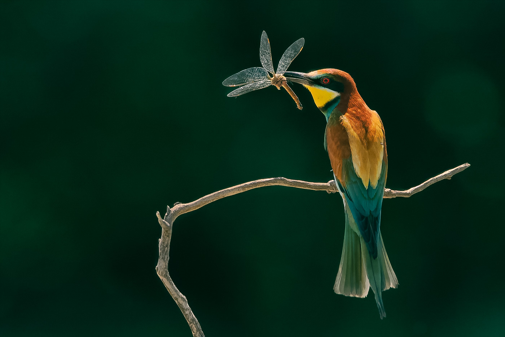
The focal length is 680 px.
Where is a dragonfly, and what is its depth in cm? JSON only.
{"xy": [264, 73], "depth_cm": 62.8}
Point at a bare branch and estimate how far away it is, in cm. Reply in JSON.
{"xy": [244, 188], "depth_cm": 58.2}
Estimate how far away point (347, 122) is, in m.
0.616
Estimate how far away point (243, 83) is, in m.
0.617
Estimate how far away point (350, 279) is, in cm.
62.2
